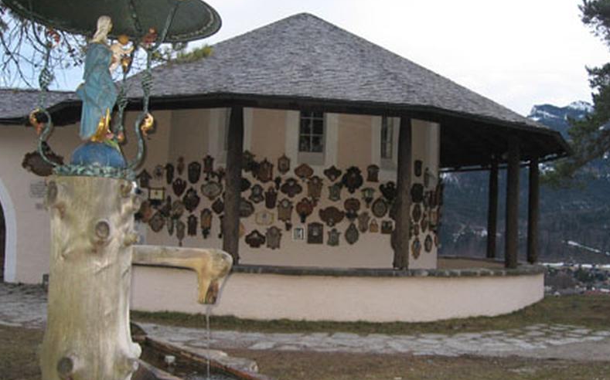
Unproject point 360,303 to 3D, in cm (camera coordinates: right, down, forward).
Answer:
(77, 157, 917)

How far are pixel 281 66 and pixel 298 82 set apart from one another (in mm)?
1001

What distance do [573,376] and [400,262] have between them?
11.6 ft

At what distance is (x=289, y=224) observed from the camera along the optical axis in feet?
36.8

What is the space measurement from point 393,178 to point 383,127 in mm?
910

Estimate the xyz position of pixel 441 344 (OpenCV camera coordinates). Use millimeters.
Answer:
(1660, 1880, 7976)

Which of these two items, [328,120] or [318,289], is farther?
[328,120]

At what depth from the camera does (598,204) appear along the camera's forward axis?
69413 mm

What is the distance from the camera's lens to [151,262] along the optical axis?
3496 millimetres

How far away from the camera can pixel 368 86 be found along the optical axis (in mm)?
9703

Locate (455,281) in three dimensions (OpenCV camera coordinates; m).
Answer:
(2.22, 1.35, 9.71)

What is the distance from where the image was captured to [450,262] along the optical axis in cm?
1539

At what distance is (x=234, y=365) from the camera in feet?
15.9

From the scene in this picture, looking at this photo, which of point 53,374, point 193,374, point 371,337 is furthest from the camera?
point 371,337

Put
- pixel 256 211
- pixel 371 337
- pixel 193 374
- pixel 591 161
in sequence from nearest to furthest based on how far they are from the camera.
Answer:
pixel 193 374 < pixel 371 337 < pixel 256 211 < pixel 591 161

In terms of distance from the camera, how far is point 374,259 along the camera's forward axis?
37.3ft

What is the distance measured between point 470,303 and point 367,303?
1779 mm

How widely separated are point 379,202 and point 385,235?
574mm

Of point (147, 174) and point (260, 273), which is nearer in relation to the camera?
point (260, 273)

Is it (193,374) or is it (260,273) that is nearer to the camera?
(193,374)

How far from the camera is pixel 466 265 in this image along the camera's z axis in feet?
48.3

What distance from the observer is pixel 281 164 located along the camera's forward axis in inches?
442

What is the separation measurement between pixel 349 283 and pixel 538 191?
577cm
